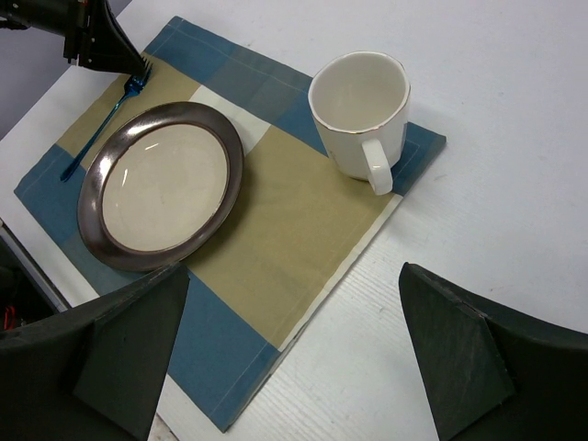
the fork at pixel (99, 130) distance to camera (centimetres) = 52.2
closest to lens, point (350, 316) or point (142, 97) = point (350, 316)
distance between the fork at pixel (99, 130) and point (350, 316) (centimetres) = 43.9
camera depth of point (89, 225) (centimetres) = 43.3
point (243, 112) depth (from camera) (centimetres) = 46.4
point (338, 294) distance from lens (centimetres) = 35.1
